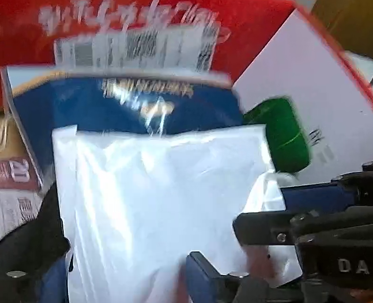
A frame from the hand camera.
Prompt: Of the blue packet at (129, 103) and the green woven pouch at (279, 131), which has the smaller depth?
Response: The blue packet.

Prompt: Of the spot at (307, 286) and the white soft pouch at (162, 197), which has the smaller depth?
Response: The spot at (307, 286).

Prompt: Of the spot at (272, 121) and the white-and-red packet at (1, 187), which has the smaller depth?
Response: The white-and-red packet at (1, 187).

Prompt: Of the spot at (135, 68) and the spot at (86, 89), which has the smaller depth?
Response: The spot at (86, 89).

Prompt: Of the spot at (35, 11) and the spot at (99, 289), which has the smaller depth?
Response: The spot at (99, 289).

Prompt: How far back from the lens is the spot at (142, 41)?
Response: 10.1 in.

